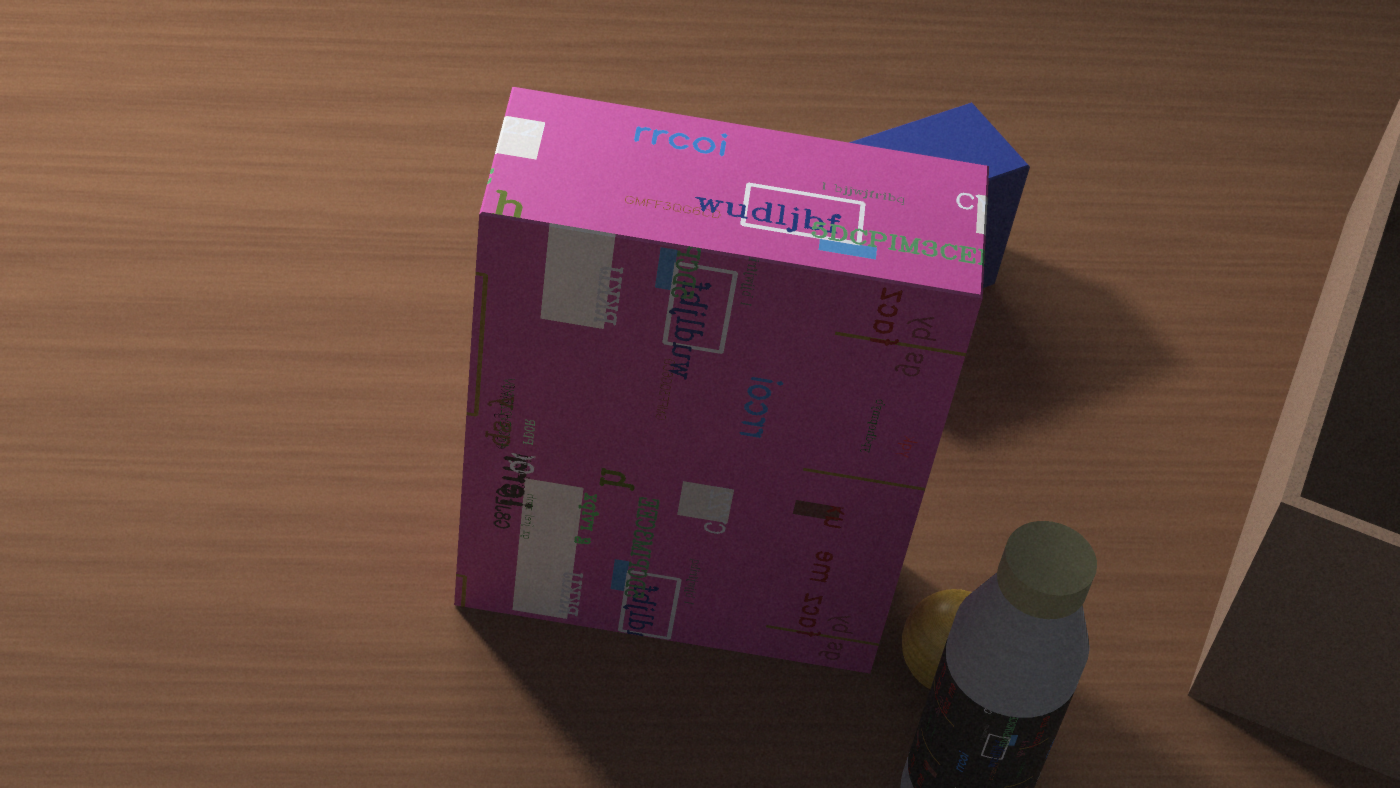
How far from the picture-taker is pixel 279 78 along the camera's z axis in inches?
42.29

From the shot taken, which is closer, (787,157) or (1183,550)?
(787,157)

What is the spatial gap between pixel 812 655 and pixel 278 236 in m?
0.303

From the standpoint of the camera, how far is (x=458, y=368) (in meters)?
0.971

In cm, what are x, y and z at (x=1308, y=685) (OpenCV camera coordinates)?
(22.6, 10.8, 87.4)

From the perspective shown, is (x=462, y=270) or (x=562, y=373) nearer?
(x=562, y=373)

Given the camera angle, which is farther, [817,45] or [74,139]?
[817,45]

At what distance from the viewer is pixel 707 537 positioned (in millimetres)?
843

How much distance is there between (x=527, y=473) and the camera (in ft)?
2.718

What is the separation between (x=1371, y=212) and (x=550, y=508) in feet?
1.155

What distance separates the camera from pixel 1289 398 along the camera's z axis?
99.3 cm

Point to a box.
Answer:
(708, 375)

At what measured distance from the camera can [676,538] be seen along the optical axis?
84.6 centimetres

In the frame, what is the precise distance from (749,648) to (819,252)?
0.674ft

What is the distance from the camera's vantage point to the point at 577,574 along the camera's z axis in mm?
868

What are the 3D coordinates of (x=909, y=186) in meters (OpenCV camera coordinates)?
(0.068, -0.068, 0.767)

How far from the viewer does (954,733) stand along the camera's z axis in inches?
31.69

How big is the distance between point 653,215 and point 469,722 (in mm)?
222
